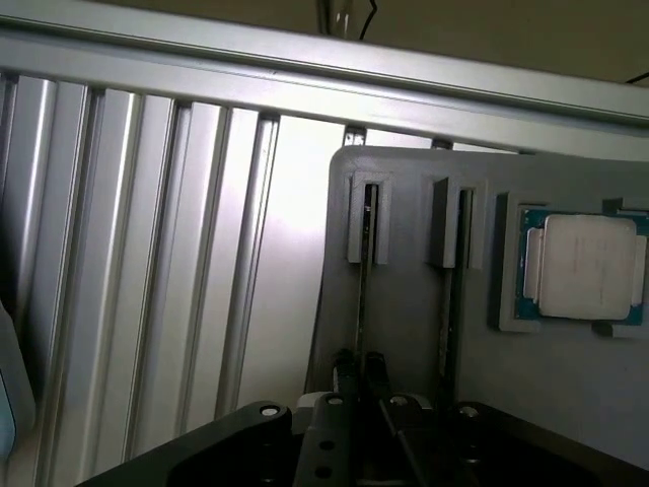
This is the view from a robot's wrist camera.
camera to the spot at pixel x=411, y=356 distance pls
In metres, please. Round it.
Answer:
0.17
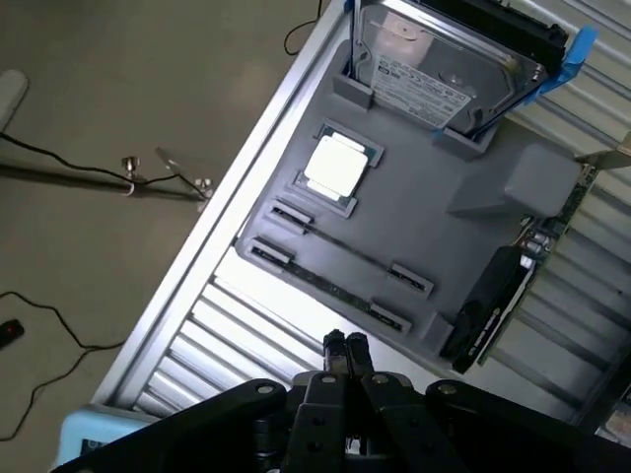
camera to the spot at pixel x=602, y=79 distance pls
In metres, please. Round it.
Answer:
0.32
